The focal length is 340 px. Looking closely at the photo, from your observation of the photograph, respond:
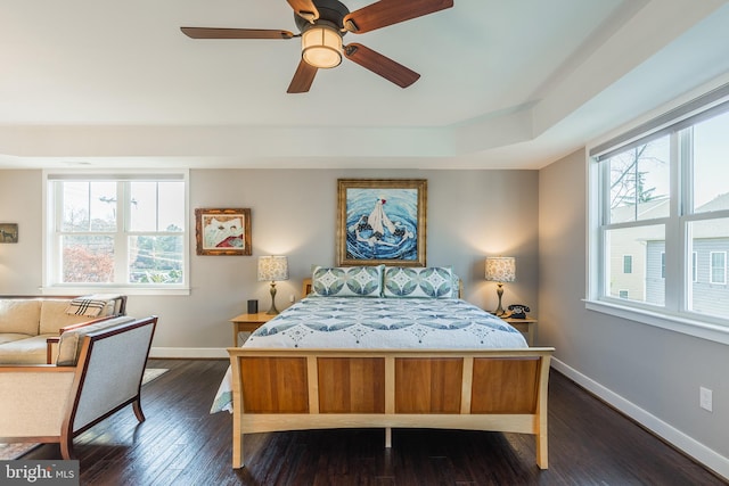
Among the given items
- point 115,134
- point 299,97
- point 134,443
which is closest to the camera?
point 134,443

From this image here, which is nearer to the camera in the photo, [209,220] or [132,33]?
[132,33]

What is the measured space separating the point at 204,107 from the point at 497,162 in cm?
309

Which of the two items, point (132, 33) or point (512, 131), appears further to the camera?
point (512, 131)

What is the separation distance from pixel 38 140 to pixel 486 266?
513cm

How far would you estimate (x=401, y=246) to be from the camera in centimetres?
418

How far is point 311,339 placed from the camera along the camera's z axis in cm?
214

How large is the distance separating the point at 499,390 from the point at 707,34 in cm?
214

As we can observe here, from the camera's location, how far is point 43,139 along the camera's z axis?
142 inches

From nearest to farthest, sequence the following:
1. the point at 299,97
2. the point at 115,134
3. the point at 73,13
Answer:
the point at 73,13, the point at 299,97, the point at 115,134

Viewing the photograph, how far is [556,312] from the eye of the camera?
379 centimetres

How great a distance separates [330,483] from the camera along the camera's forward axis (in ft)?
6.22

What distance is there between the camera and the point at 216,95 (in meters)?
2.81

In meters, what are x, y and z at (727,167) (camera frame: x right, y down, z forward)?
(2.24, -0.46, 2.09)

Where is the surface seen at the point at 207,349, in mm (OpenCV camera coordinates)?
(-1933, 1321, 4176)

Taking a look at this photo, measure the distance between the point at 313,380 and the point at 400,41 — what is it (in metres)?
2.16

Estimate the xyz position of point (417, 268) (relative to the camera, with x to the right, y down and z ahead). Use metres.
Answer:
(0.63, 0.30, 4.03)

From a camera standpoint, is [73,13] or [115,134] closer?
[73,13]

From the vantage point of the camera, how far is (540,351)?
2053mm

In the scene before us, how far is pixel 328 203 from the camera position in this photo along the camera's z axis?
4.21 metres

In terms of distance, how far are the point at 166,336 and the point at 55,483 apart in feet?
8.07

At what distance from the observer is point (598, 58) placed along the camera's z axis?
7.14ft

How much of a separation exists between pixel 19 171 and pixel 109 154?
170cm
